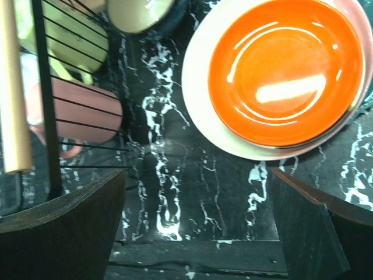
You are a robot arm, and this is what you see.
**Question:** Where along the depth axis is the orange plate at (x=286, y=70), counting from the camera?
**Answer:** The distance from the camera to the orange plate at (x=286, y=70) is 25.8 cm.

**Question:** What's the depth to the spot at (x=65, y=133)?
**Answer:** The distance between the lens and the spot at (x=65, y=133) is 33.1 cm.

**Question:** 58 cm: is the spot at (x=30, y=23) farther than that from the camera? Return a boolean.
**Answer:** False

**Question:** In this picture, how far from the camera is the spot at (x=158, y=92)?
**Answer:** The spot at (x=158, y=92) lies at roughly 38.9 cm from the camera.

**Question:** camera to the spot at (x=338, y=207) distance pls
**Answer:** The camera is separated from the spot at (x=338, y=207) by 8.3 cm.

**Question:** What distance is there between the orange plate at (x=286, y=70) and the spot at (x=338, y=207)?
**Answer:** The Euclidean distance from the orange plate at (x=286, y=70) to the spot at (x=338, y=207) measures 20.5 cm.

